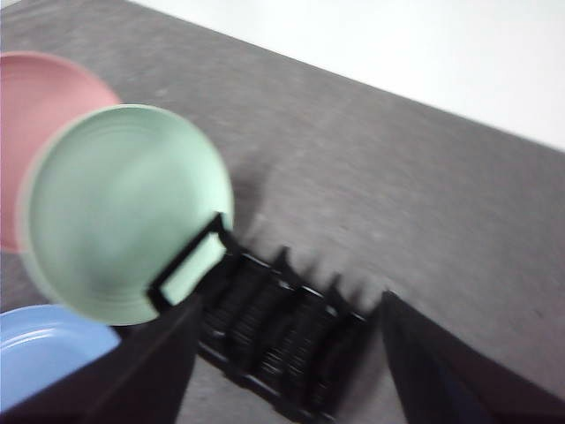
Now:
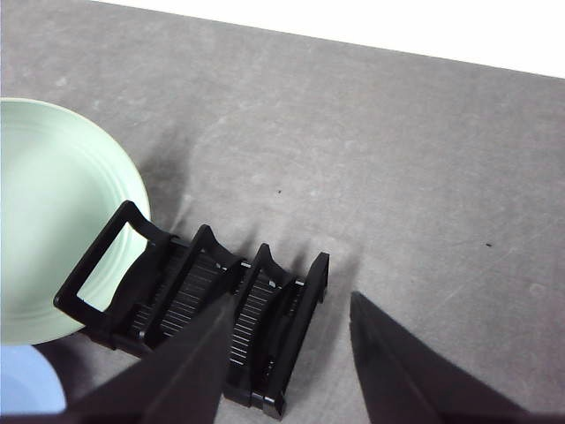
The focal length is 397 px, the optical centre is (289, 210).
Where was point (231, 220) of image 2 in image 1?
[298, 246]
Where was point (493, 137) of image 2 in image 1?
[554, 215]
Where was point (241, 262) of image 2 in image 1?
[303, 286]
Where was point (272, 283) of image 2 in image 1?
[330, 312]
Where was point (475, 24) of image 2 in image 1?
[551, 107]
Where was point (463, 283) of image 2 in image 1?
[512, 348]
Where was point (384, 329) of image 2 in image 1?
on the gripper
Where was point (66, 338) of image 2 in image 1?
[138, 326]
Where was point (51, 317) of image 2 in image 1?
[132, 304]
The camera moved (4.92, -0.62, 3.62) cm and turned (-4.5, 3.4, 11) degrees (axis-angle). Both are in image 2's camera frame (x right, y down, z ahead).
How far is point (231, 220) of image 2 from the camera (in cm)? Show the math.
In image 1: (298, 246)
Lens distortion: small
With the camera's turn undone = (298, 246) rotated by (4.5, -3.4, -11) degrees = (278, 215)
Parallax in x = 278 - 231 = 47 px
Pixels from centre = 278 - 289 = -11 px
Depth = (focal length * move right - pixels from centre * move ahead) / parallax = (397 * 4.92 - (-11) * 3.62) / 47 = (1953.24 - (-39.82)) / 47 = 1993.06 / 47 = 42.4 cm
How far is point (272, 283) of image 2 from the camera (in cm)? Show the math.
In image 1: (330, 312)
Lens distortion: small
With the camera's turn undone = (330, 312) rotated by (4.5, -3.4, -11) degrees = (321, 272)
Parallax in x = 321 - 272 = 49 px
Pixels from centre = 321 - 289 = 32 px
Depth = (focal length * move right - pixels from centre * move ahead) / parallax = (397 * 4.92 - 32 * 3.62) / 49 = (1953.24 - 115.84) / 49 = 1837.4 / 49 = 37.5 cm
